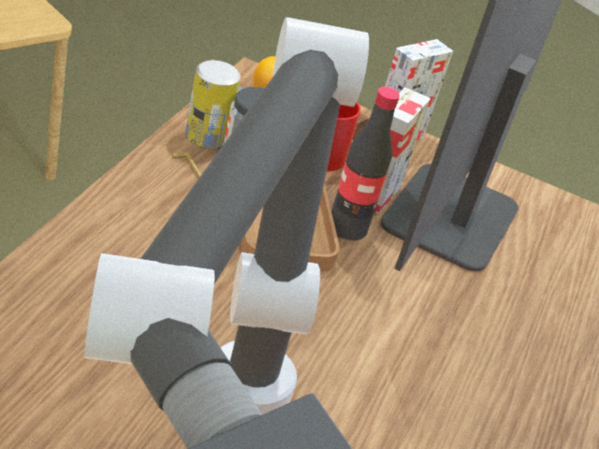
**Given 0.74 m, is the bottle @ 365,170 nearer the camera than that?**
nope

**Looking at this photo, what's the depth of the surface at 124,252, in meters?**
1.37

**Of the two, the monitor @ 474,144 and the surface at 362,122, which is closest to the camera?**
monitor @ 474,144

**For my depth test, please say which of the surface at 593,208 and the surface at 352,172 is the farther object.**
surface at 593,208

